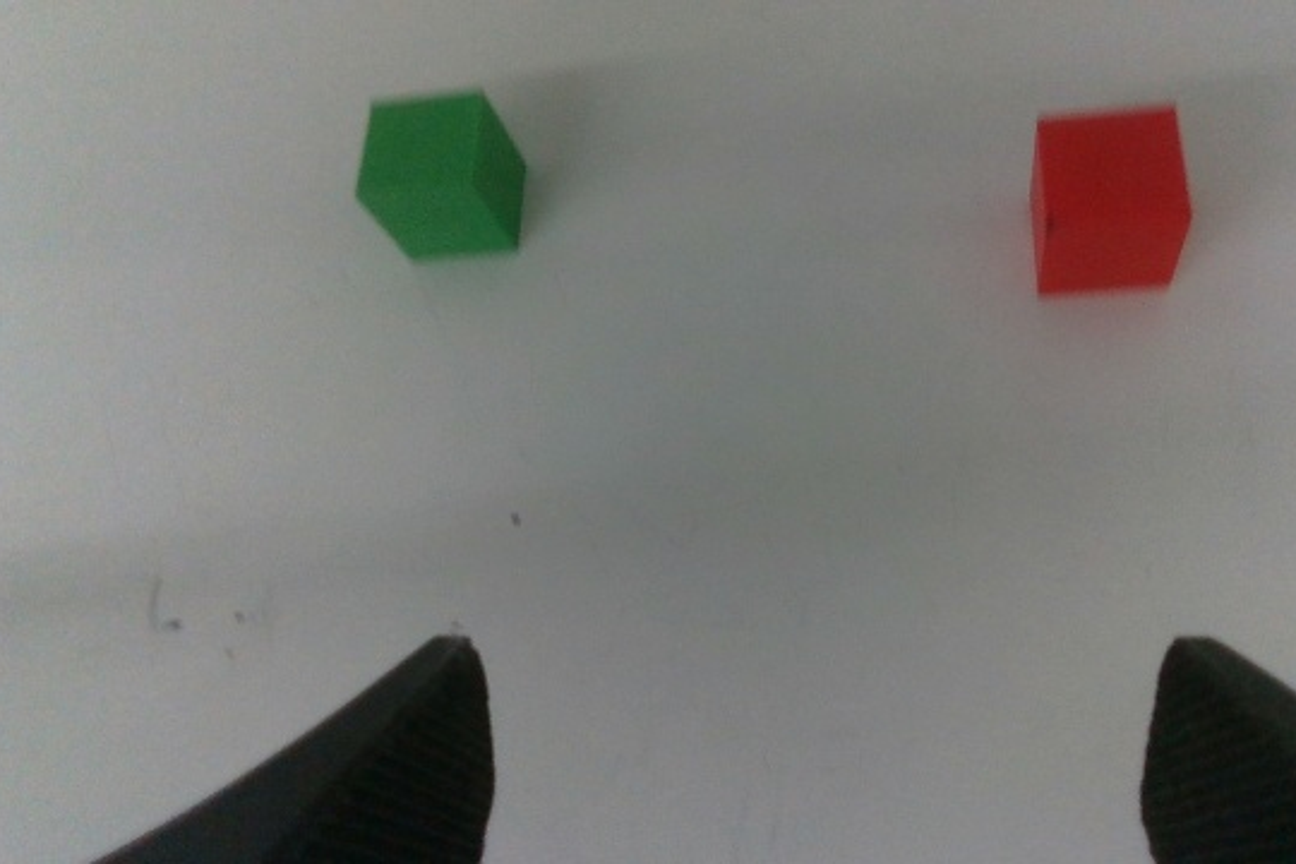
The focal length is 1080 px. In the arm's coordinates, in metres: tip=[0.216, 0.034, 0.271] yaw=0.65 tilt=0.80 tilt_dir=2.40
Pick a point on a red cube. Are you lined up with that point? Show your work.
Red cube: at (1107, 176)
Spot straight below the gripper: (920, 861)
Error right in the image ≈ 0.079 m
Error up in the image ≈ 0.223 m
Image right, in the arm's axes = (cos(yaw), sin(yaw)) = (cos(0.65), sin(0.65)) = (0.796, 0.605)
Image up, in the arm's axes = (-sin(yaw), cos(yaw)) = (-0.605, 0.796)
Move = error right × image right + error up × image up = 0.079 × (0.796, 0.605) + 0.223 × (-0.605, 0.796) = (-0.072, 0.225) m
New position = tip + move = (0.216, 0.034) + (-0.072, 0.225) = (0.144, 0.259) m
Length of the move = √((-0.072)² + 0.225²) = 0.236 m
Lined up (within 0.02 m)? 0.236 ≥ 0.02, so no
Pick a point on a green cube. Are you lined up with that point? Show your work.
Green cube: at (440, 171)
Spot straight below the gripper: (920, 861)
Error right in the image ≈ -0.178 m
Error up in the image ≈ 0.258 m
Image right, in the arm's axes = (cos(yaw), sin(yaw)) = (cos(0.65), sin(0.65)) = (0.796, 0.605)
Image up, in the arm's axes = (-sin(yaw), cos(yaw)) = (-0.605, 0.796)
Move = error right × image right + error up × image up = -0.178 × (0.796, 0.605) + 0.258 × (-0.605, 0.796) = (-0.298, 0.098) m
New position = tip + move = (0.216, 0.034) + (-0.298, 0.098) = (-0.082, 0.132) m
Length of the move = √((-0.298)² + 0.098²) = 0.314 m
Lined up (within 0.02 m)? 0.314 ≥ 0.02, so no
